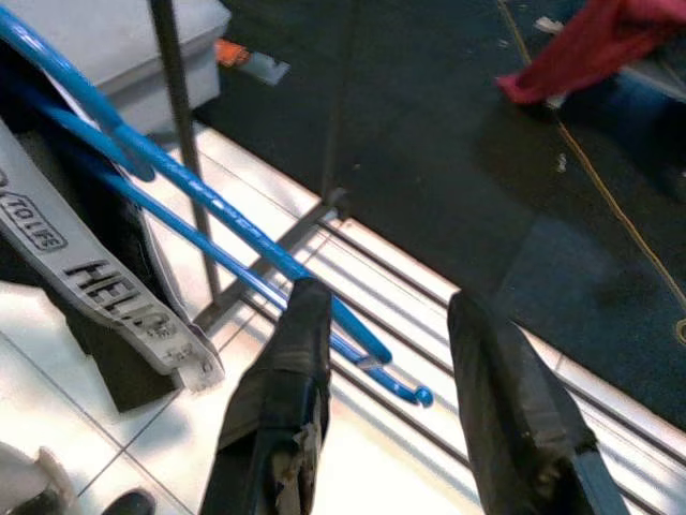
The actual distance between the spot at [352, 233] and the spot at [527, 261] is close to 372 mm.
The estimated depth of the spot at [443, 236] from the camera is 920 mm.
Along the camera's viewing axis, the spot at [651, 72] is 1047 mm out.
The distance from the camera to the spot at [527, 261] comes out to 906 mm.
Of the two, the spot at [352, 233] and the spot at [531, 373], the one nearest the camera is the spot at [531, 373].
